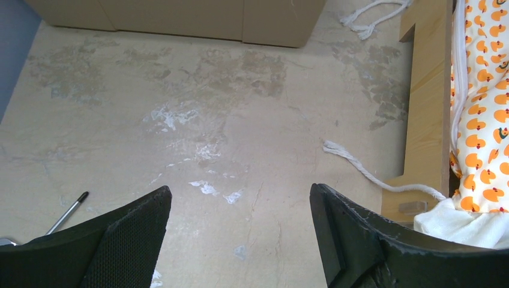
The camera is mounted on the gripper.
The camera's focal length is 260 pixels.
From the tips of the fingers, how far forward along the approach axis is the thin metal rod? No need to be exact. 9 centimetres
what sideways move puts the gripper in line with the thin metal rod? No need to be exact. Left: 22 centimetres
